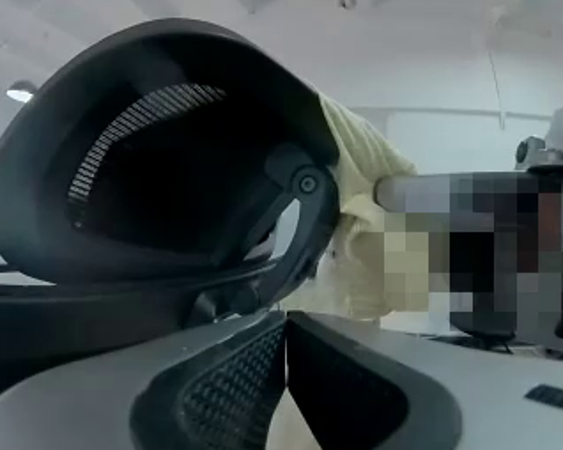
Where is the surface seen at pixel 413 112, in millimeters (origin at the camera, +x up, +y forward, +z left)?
(1039, 2235, -1268)

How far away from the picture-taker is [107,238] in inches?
6.00

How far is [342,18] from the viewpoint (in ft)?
7.721

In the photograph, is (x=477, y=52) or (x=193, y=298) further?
(x=477, y=52)

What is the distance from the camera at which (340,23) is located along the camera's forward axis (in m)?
2.366

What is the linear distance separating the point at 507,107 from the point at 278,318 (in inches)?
116.92

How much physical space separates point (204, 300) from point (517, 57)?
10.805ft

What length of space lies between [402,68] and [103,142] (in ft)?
9.366

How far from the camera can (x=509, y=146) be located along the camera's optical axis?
193.5cm

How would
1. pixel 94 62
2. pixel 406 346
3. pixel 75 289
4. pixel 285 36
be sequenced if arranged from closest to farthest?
pixel 406 346
pixel 94 62
pixel 75 289
pixel 285 36

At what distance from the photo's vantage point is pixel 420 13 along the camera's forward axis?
204.7 centimetres

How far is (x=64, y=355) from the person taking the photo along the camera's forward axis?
0.399 feet

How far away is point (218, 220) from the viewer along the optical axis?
0.208 meters

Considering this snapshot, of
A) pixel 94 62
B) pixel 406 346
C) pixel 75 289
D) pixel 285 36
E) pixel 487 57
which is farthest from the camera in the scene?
pixel 285 36

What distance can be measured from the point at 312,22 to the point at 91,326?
3.340 m

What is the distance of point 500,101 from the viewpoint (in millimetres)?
1906

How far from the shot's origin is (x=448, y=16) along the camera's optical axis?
1958mm

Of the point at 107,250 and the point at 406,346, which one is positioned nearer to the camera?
the point at 406,346

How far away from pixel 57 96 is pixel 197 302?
0.517ft

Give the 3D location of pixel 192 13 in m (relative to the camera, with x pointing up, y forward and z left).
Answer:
(2.783, 2.781, 1.227)

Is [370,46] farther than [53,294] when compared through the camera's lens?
Yes

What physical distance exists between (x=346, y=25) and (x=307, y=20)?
18.77 inches

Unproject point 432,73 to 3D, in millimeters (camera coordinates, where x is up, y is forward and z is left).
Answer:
(1417, 2104, -1482)
